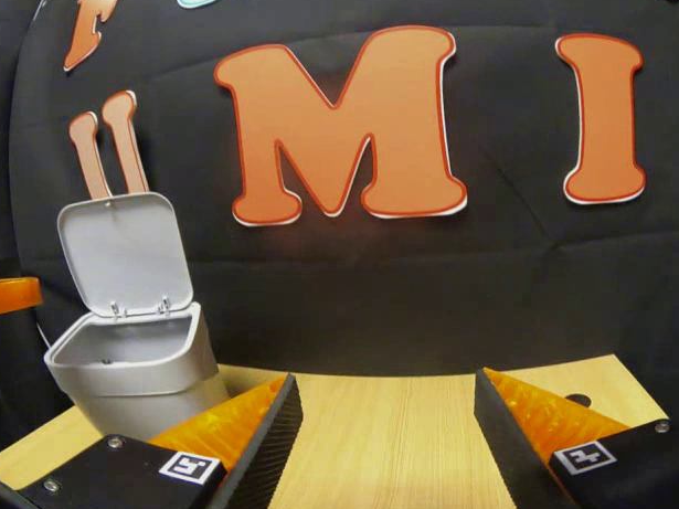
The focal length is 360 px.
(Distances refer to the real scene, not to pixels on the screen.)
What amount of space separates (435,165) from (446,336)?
0.39 meters

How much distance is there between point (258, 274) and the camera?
2.324 feet

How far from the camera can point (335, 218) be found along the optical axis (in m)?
0.63

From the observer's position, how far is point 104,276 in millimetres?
518

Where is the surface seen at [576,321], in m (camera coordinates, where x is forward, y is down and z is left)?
(0.631, 0.178, -0.500)

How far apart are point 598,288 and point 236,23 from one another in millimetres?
935

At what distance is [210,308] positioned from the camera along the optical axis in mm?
777

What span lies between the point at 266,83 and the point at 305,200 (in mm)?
249

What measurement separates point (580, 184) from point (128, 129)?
922 mm

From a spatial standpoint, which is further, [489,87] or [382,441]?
[382,441]

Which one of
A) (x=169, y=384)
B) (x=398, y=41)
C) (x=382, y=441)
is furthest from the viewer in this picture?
(x=382, y=441)

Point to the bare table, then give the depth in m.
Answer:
(383, 478), 0.506 m

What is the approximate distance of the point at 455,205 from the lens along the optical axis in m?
0.58

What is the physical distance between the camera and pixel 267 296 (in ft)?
2.38

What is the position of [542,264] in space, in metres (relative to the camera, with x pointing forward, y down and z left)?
(0.596, 0.029, -0.380)

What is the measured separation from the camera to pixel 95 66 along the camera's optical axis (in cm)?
60.1

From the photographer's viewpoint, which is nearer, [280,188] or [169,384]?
[169,384]

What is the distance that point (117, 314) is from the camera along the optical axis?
54.2cm

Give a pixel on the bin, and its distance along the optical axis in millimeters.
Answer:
(135, 373), 354 millimeters
